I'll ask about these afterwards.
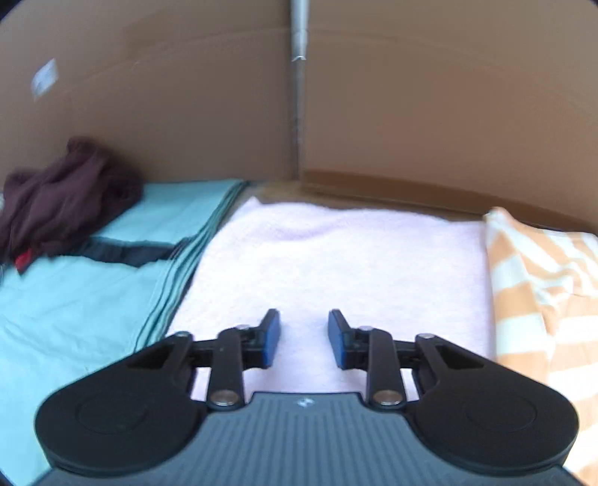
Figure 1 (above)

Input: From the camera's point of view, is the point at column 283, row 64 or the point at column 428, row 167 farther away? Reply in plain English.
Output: The point at column 428, row 167 is the farther one.
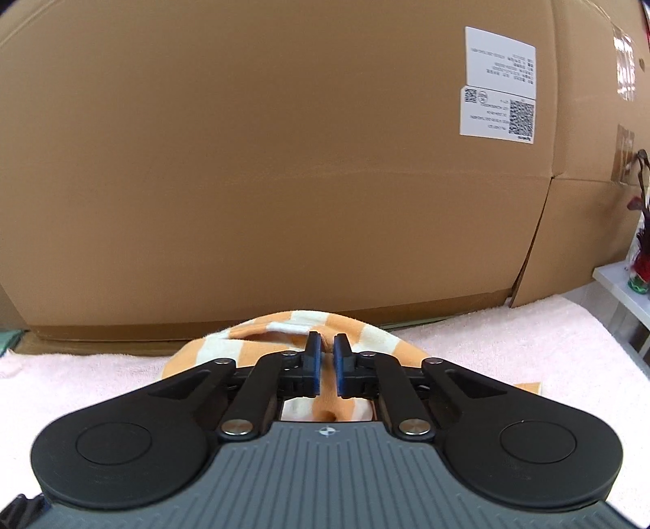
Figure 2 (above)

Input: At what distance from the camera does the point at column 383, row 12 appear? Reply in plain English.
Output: Looks like 6.3 inches.
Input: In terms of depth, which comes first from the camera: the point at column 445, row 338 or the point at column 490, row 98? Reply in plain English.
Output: The point at column 490, row 98 is closer.
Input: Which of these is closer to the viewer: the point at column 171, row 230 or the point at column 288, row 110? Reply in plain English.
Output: That would be the point at column 288, row 110.
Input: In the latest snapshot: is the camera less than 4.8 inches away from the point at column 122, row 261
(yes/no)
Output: No
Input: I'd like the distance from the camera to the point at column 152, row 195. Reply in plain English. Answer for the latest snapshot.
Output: I'd estimate 8.2 inches.
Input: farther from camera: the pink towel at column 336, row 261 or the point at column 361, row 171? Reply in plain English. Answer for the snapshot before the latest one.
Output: The point at column 361, row 171 sits farther back.
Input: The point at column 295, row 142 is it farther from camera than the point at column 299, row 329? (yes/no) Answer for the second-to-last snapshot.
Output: Yes
